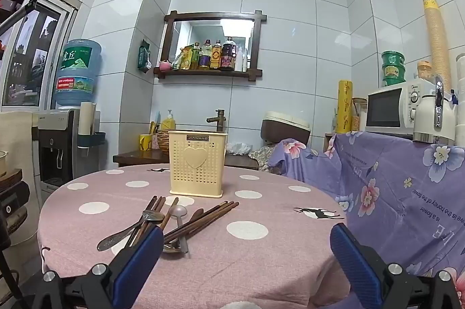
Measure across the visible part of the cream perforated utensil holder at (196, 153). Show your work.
Real size ≈ 13.2 cm
Opposite edges: (169, 162), (223, 165)
Size in the image = √((223 − 169)² + (165 − 162)²) = 54 px
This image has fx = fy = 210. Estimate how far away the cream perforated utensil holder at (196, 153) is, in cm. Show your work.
Depth = focal length × real size / size in the image = 210 × 13.2 / 54 = 51.3 cm
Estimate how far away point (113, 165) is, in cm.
103.9
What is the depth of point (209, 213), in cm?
38.0
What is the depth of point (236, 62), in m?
1.25
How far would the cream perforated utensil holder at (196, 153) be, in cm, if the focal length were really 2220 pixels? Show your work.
Depth = focal length × real size / size in the image = 2220 × 13.2 / 54 = 542.7 cm
